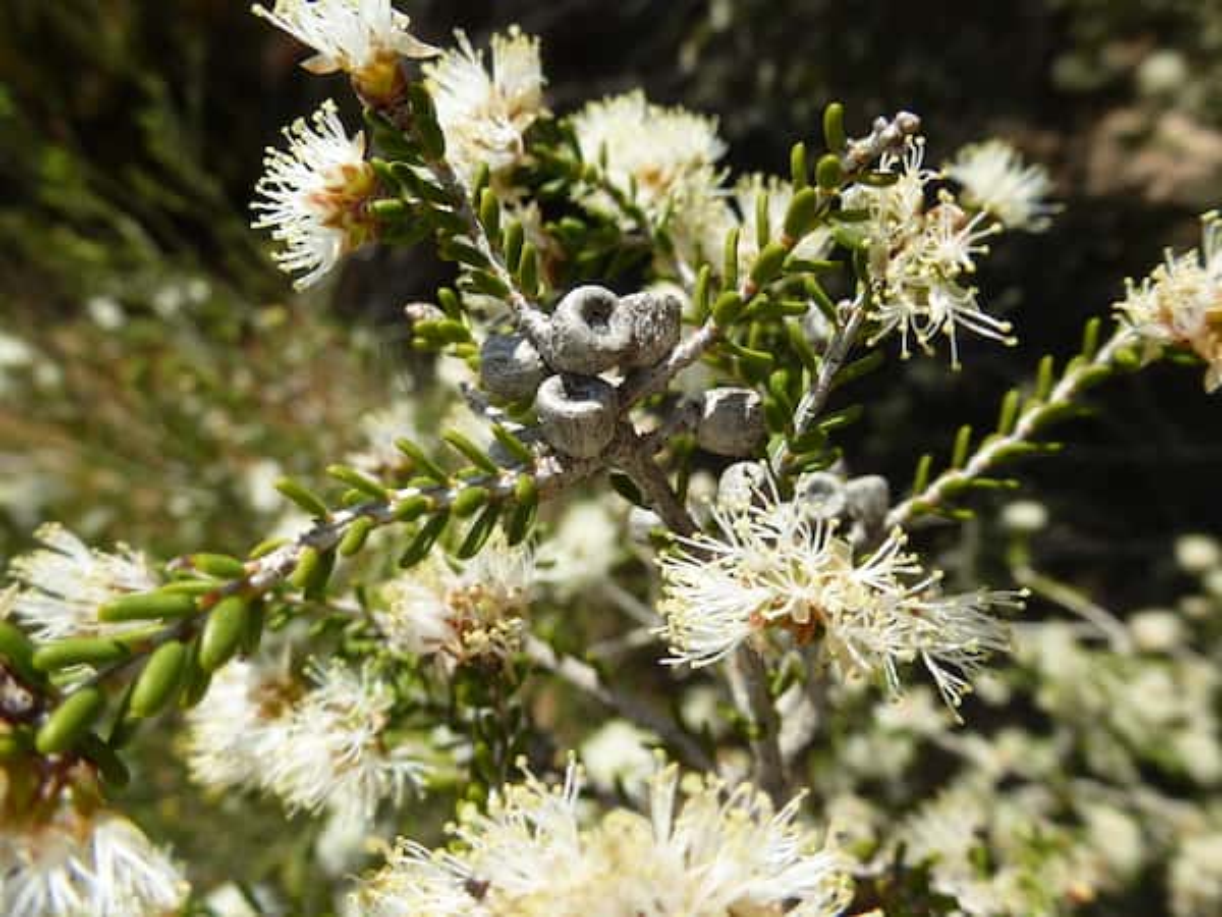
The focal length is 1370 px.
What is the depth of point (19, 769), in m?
0.064
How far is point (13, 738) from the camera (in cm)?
6.3
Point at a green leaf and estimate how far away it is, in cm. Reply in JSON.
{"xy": [147, 608], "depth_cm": 6.5}
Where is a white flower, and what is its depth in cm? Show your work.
Location: (819, 600)
Opposite edges: (660, 563), (1007, 640)
Size in pixels = √((1007 - 660)² + (640 - 563)²) = 355 px
True size ≈ 2.0 cm
Distance = focal length × true size / size in pixels = 1370 × 2.0 / 355 = 7.7 cm
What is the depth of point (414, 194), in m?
0.078
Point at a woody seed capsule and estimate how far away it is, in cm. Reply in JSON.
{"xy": [589, 333], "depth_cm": 7.2}
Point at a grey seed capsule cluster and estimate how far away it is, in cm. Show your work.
Location: (581, 361)
Opposite edges: (506, 400), (677, 298)
Size in pixels = √((677 - 506)² + (400 - 298)²) = 199 px
True size ≈ 1.1 cm
Distance = focal length × true size / size in pixels = 1370 × 1.1 / 199 = 7.6 cm
